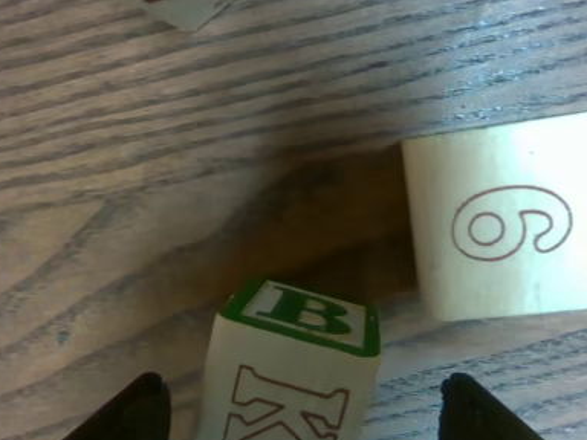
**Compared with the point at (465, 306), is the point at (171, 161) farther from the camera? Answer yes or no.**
Yes

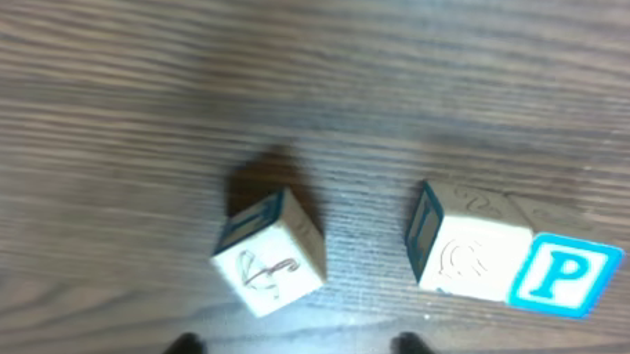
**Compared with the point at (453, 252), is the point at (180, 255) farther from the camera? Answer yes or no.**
Yes

